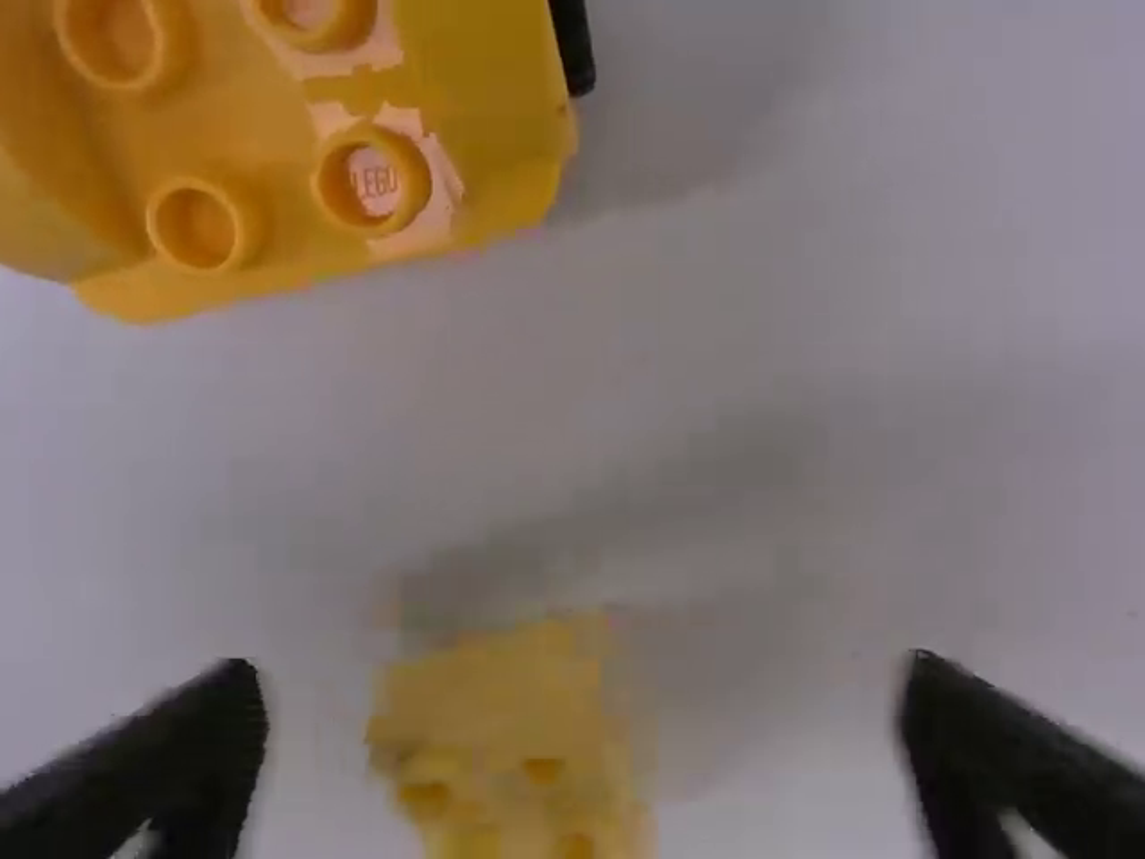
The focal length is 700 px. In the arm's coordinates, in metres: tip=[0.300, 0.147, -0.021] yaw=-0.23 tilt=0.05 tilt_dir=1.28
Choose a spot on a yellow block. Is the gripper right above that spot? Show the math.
Yellow block: pixel (208, 153)
Going straight down, the gripper lands at: (579, 668)
Error right in the image ≈ -0.034 m
Error up in the image ≈ 0.069 m
Image right, in the arm's axes = (cos(yaw), sin(yaw)) = (cos(-0.23), sin(-0.23)) = (0.974, -0.228)
Image up, in the arm's axes = (-sin(yaw), cos(yaw)) = (0.228, 0.974)
Move = error right * image right + error up * image up = -0.034 * (0.974, -0.228) + 0.069 * (0.228, 0.974) = (-0.017, 0.075) m
New position = tip + move = (0.300, 0.147) + (-0.017, 0.075) = (0.283, 0.222) m
Distance to move = sqrt((-0.017)^2 + 0.075^2) = 0.077 m
Lined up (within 0.02 m)? 0.077 >= 0.02, so no
